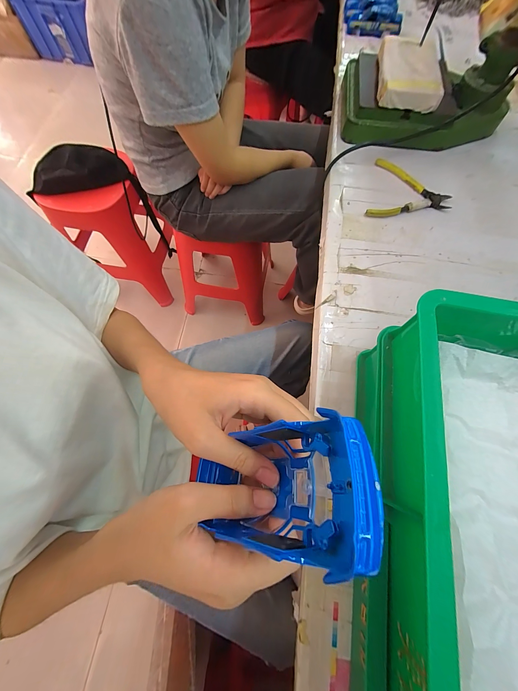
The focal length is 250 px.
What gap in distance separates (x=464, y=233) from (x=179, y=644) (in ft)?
2.85

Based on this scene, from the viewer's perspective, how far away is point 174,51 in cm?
34.5

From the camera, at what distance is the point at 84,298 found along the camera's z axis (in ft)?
0.90

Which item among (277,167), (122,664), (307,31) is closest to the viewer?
(277,167)

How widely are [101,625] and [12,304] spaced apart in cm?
119.4

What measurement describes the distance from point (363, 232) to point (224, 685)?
112.5 centimetres

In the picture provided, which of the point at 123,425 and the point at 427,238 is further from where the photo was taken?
the point at 427,238

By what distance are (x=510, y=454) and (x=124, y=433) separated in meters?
0.36

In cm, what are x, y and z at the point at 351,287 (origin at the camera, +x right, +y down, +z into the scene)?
(14.2, -8.9, 38.2)

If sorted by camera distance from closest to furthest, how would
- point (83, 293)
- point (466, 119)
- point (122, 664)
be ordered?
point (83, 293) < point (466, 119) < point (122, 664)

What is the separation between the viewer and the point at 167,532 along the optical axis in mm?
136

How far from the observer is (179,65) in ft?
1.17

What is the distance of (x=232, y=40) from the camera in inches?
19.61

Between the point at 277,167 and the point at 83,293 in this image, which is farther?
the point at 277,167

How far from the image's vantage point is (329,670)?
237 mm

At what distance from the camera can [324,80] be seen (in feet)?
2.99

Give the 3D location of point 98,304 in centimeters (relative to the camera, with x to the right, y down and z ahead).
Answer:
(-18.9, -4.8, 29.3)

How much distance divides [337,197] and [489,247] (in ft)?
0.87

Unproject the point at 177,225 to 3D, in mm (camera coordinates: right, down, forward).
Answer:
(-220, -325, 677)

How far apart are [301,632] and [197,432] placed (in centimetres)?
26.4

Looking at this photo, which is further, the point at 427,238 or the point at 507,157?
the point at 507,157

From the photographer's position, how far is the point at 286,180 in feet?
1.91

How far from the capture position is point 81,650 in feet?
2.66
